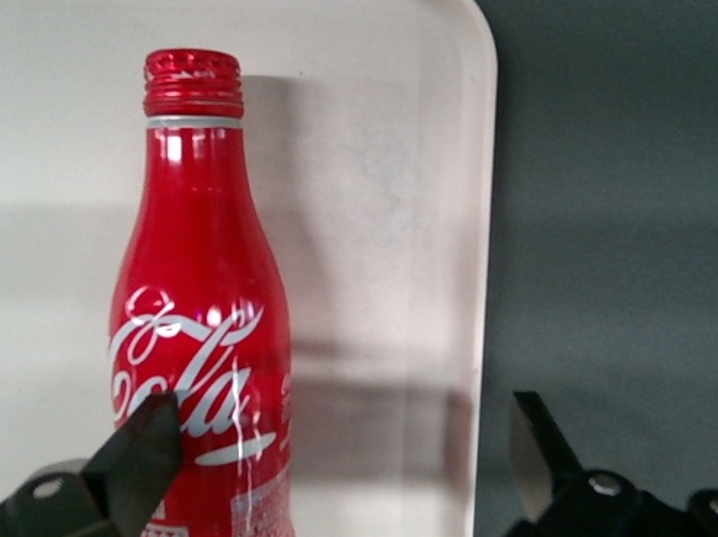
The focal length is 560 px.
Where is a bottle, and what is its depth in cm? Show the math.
Pixel: (200, 299)
Edges: (113, 307), (286, 302)
Apparent size = √((286 − 113)² + (307 − 302)²) = 173 px
Real size ≈ 4.7 cm
Distance = focal length × real size / apparent size = 560 × 4.7 / 173 = 15.2 cm
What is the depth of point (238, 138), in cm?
16.1
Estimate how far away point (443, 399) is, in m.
0.195
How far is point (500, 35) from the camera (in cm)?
18.8
